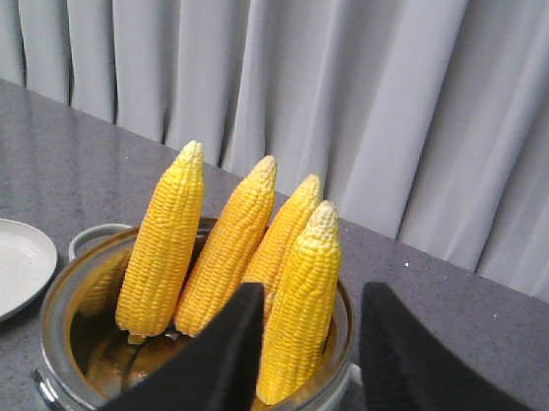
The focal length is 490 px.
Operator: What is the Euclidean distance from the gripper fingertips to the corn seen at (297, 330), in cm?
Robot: 26.7 centimeters.
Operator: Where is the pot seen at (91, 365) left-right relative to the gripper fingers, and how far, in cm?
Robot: Left 18.5 centimeters.
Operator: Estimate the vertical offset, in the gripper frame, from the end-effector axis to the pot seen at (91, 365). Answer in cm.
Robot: Down 20.8 centimeters.
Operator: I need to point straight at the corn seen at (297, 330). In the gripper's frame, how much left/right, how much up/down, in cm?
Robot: Left 1.2 centimeters, down 16.1 centimeters.
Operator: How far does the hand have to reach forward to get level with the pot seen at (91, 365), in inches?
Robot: 9.2 inches.
